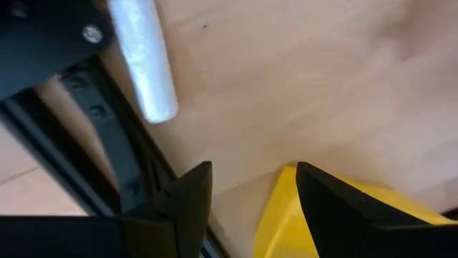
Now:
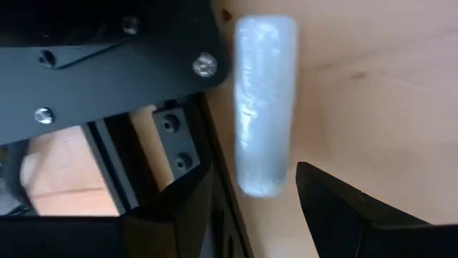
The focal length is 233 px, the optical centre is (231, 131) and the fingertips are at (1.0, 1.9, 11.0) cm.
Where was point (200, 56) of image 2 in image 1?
[85, 27]
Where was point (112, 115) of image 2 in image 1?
[21, 90]
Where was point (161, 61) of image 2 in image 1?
[54, 37]
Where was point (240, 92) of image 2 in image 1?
[125, 50]
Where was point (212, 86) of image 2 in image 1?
[101, 49]
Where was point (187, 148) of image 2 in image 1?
[97, 101]
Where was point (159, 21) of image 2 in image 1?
[43, 5]
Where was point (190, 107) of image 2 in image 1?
[91, 68]
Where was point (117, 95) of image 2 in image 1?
[21, 72]
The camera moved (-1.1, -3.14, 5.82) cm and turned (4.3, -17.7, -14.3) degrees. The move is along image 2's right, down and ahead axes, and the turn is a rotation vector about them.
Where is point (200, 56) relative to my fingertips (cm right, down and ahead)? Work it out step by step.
In image 1: (85, 27)
Lens distortion: small, but the parallax is too slight for a reliable depth
Estimated depth: about 10.5 cm
Right of the camera = (x - centre x) * depth / focal length = (200 - 231) * 10.5 / 233 = -1.4 cm
Down from the camera = (y - centre y) * depth / focal length = (56 - 131) * 10.5 / 233 = -3.4 cm
From the fingertips = (right, down, depth) - fingertips = (-1.4, -3.4, 10.5) - (1.0, 1.9, 11.0) = (-2.4, -5.3, -0.5) cm
If I closed now, would that point be between the fingertips? no
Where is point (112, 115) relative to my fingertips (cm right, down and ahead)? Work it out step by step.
In image 1: (21, 90)
Lens distortion: small
Without the rotation = (21, 90) rotated by (-4.3, 17.7, 14.3) degrees = (138, 81)
Shift in y = 81 - 115 = -34 px
Pixels from centre = 81 - 131 = -50 px
Depth = (focal length * move down - pixels from centre * move ahead) / shift = (233 * (-3.14) - (-50) * 5.82) / (-34) = (-731.62 - (-291)) / (-34) = -440.62 / (-34) = 13.0 cm
Right of the camera = (x - centre x) * depth / focal length = (112 - 231) * 13.0 / 233 = -6.6 cm
Down from the camera = (y - centre y) * depth / focal length = (115 - 131) * 13.0 / 233 = -0.9 cm
From the fingertips = (right, down, depth) - fingertips = (-6.6, -0.9, 13.0) - (1.0, 1.9, 11.0) = (-7.6, -2.8, 2.0) cm
If I closed now, would that point be between the fingertips? no
